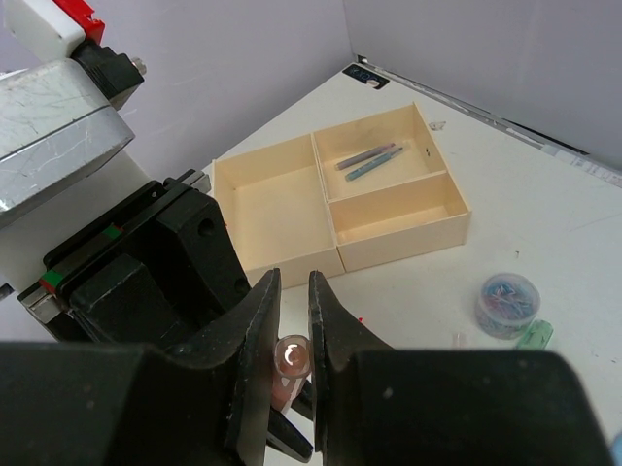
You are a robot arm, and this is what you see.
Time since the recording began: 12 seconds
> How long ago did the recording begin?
The recording began 12 seconds ago.
> Estimate depth: pixel [354, 335].
Roughly 85 millimeters.
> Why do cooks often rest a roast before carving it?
Resting lets the juices settle back into the meat, so less runs out when it is cut.
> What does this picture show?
A black robot gripper holds a slim pinkish object above a white table with a cream divided tray, two pens or markers and a round clear container on it.
> Depth-wise, pixel [150, 21] or the point at [292, 357]: which comes first?
The point at [292, 357].
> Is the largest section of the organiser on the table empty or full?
The largest section is empty.
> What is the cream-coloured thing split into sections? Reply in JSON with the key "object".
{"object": "divided tray"}
